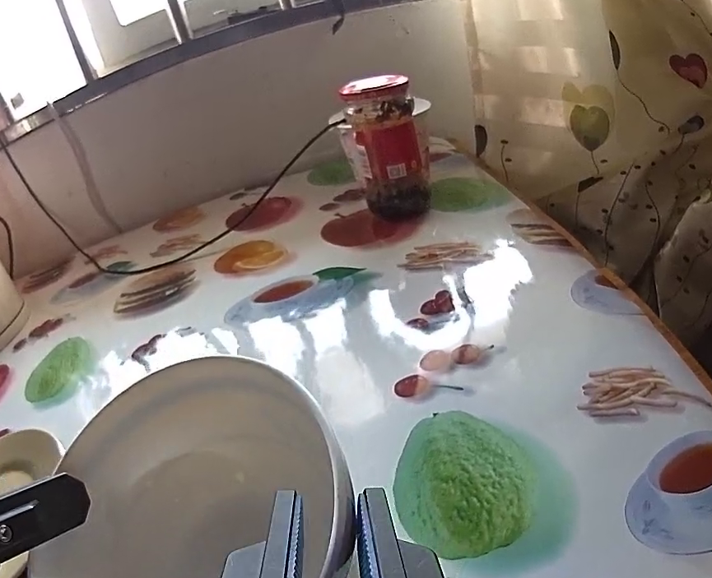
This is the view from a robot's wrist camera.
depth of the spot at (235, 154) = 67.1 centimeters.
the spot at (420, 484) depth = 24.5 centimeters.
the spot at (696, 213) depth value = 45.8 centimeters.
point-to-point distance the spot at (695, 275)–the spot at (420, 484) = 42.8 centimeters.
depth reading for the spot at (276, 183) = 67.7 centimeters.
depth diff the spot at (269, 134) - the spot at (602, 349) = 37.4 centimeters.
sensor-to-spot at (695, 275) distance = 47.1 centimeters.
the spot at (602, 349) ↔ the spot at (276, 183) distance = 49.8 centimeters.
